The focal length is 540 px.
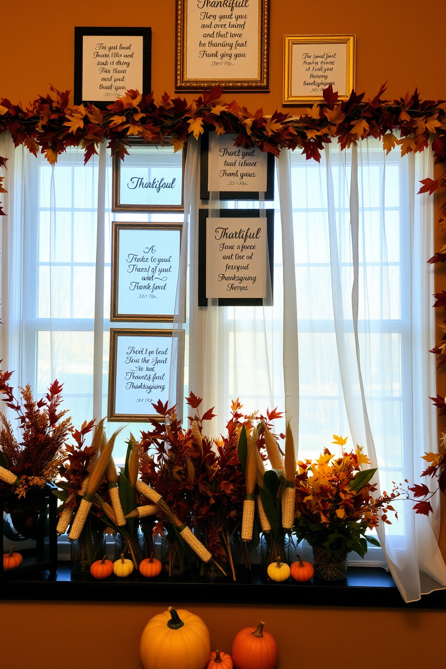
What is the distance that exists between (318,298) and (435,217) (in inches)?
21.9

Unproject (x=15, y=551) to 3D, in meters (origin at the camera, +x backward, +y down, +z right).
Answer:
(-2.04, 0.82, -0.78)

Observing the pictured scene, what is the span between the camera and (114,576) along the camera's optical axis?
6.71 feet

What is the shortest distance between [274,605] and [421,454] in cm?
80

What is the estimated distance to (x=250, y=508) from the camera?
1.93m

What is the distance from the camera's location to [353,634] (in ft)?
6.65

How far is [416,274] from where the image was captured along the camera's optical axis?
2.12 meters

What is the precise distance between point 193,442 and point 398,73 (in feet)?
5.38

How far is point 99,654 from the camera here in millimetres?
2041

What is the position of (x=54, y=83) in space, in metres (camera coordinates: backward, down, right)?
(-2.17, -1.02, -0.68)

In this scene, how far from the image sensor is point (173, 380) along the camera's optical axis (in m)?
2.10

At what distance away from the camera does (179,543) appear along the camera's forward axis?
201 cm

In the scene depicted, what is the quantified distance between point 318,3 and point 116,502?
208 cm

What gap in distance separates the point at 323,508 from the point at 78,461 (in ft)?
2.99

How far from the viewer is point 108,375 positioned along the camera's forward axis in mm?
2162

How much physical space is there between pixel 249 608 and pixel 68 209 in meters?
1.70

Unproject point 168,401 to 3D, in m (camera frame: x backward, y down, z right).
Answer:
(-2.05, 0.26, -0.21)

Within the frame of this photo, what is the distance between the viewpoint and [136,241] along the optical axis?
7.09 feet
